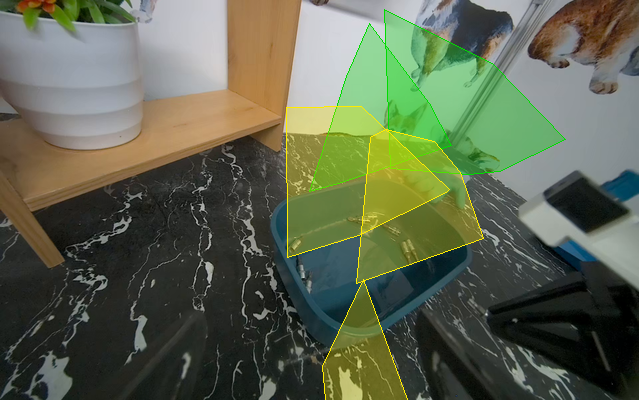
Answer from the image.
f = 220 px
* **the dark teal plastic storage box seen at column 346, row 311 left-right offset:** 3.8 centimeters to the right.
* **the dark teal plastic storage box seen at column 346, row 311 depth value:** 25.4 centimeters.
